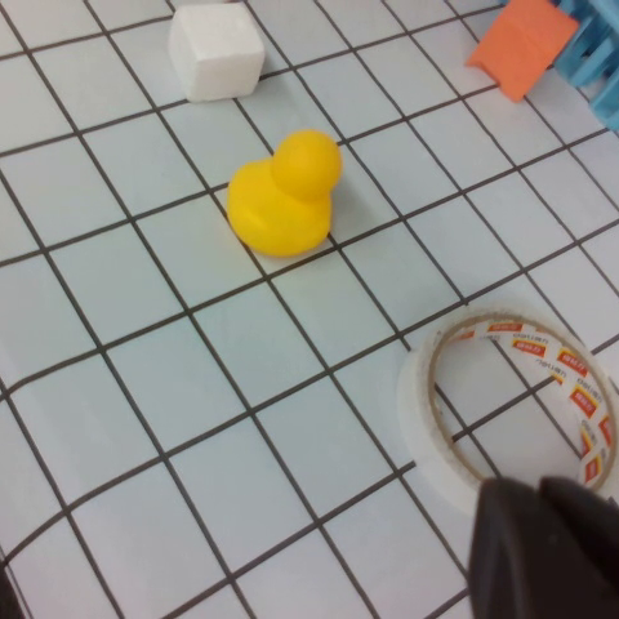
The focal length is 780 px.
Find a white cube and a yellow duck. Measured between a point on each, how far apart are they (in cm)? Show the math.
White cube: at (216, 53), depth ≈ 35.5 cm
Yellow duck: at (286, 199), depth ≈ 32.6 cm
Gap in the image plane ≈ 7.6 cm
Depth gap = 35.5 − 32.6 = 2.9 cm
Distance = √(gap in the image plane² + depth gap²) = √(7.6² + 2.9²) = 8.1 cm
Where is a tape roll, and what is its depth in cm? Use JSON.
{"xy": [495, 329], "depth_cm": 33.7}
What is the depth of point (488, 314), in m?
0.331
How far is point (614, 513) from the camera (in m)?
0.099
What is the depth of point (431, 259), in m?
0.360
